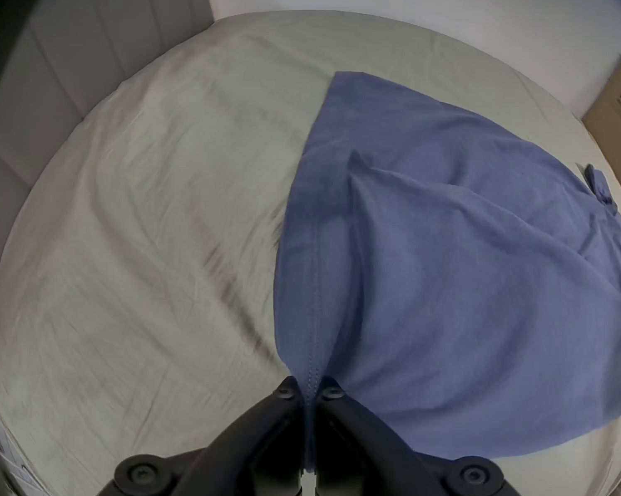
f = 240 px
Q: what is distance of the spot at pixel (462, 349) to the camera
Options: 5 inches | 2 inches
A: 5 inches
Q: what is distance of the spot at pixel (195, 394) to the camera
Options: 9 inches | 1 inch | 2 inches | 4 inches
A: 4 inches
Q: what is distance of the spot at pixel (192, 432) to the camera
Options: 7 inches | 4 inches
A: 4 inches
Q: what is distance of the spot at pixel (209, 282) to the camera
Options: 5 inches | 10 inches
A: 5 inches
